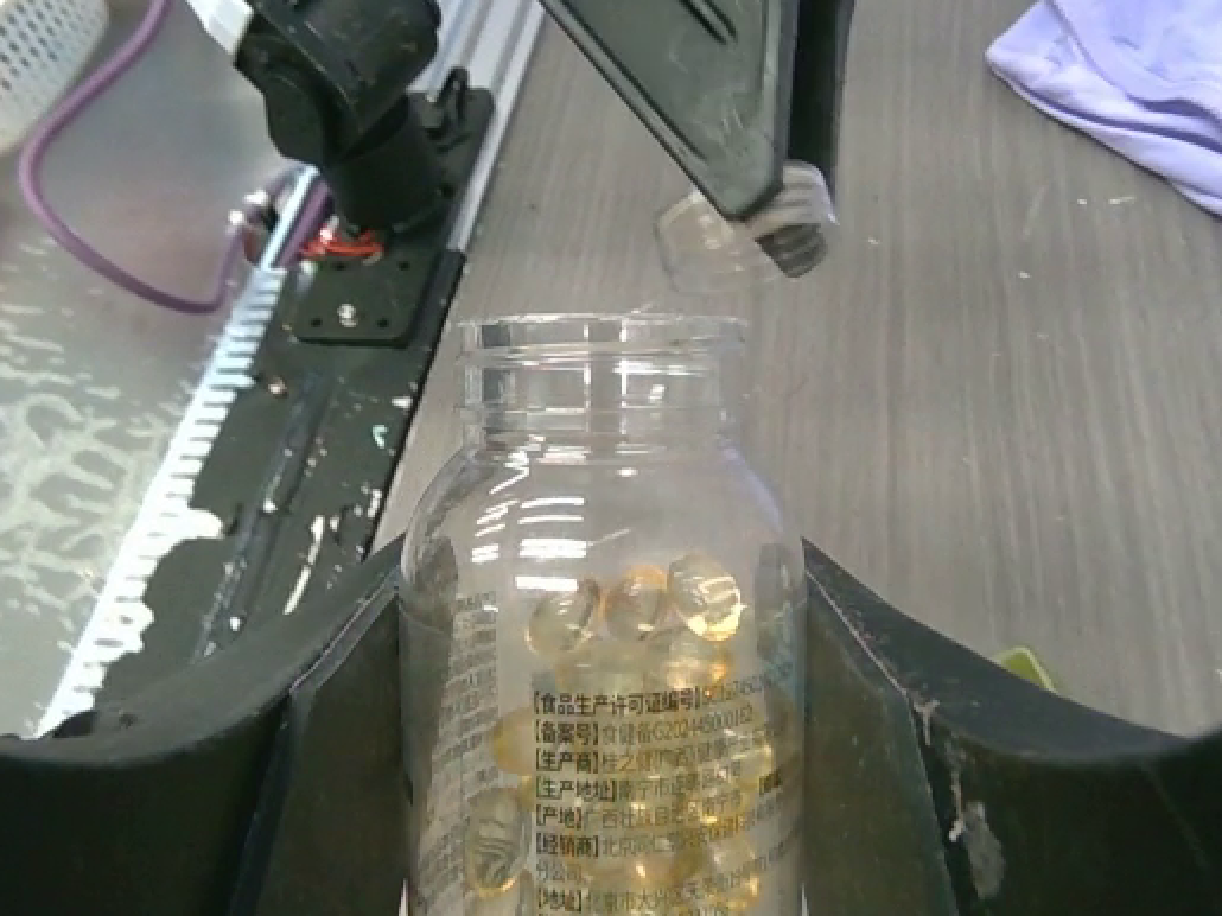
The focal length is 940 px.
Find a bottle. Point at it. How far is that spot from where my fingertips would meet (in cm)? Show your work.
Where the fingertips would meet: at (604, 554), depth ~ 14.9 cm
Bottle: at (601, 580), depth ~ 9.7 cm
Forward = object depth - fingertip depth = 9.7 - 14.9 = -5.2 cm
Right of the fingertips ~ 0.0 cm
Down from the fingertips ~ -0.4 cm
Distance = sqrt(forward**2 + right**2 + down**2) = sqrt((-5.2)**2 + 0.0**2 + (-0.4)**2) = 5.2 cm
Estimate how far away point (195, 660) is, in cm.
40.9
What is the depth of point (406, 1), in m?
0.430
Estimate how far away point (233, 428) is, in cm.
47.8
